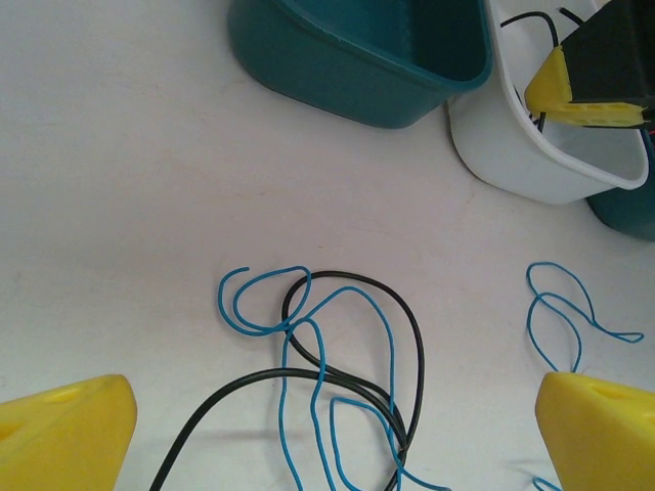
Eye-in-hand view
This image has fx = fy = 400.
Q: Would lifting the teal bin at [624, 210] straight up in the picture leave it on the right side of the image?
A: yes
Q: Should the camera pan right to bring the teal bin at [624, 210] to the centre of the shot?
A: yes
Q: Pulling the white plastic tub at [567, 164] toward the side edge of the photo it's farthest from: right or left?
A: left
